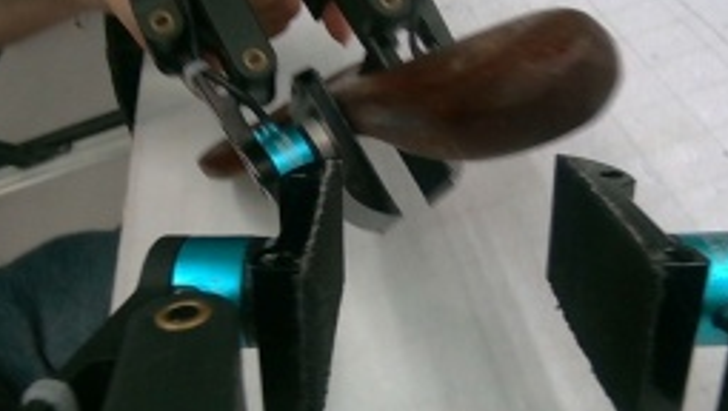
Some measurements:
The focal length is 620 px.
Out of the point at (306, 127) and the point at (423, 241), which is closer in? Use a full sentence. In the comparison between the point at (306, 127) and the point at (423, 241), the closer to the camera is the point at (306, 127).
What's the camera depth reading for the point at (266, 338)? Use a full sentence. Relative to the camera, the point at (266, 338) sits at a depth of 7.3 centimetres.
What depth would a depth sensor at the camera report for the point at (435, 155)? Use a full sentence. The point at (435, 155) is at a depth of 11.2 centimetres.
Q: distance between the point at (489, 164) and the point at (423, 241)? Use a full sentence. In the real scene, the point at (489, 164) and the point at (423, 241) are separated by 3.9 centimetres, point to point.
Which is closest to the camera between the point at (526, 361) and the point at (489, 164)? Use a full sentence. Of the two, the point at (526, 361) and the point at (489, 164), the one nearest the camera is the point at (526, 361).
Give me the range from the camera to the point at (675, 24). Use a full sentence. The point at (675, 24) is at a depth of 24.1 centimetres.
